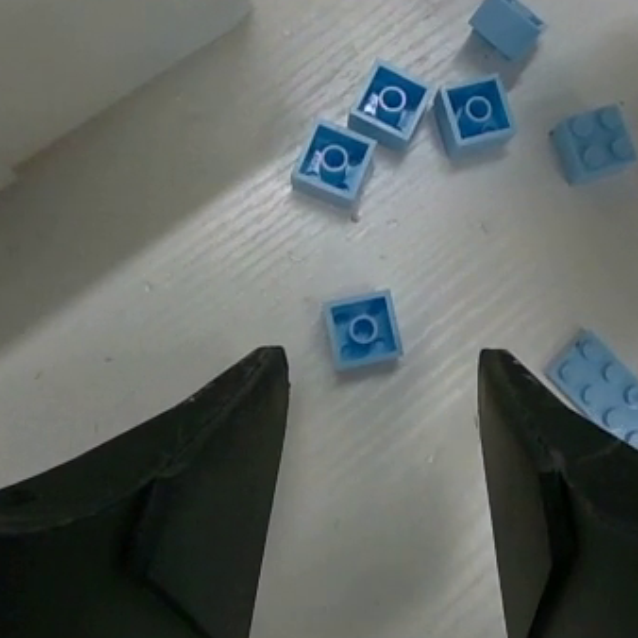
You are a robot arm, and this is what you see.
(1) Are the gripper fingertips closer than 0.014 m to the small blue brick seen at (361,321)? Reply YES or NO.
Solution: NO.
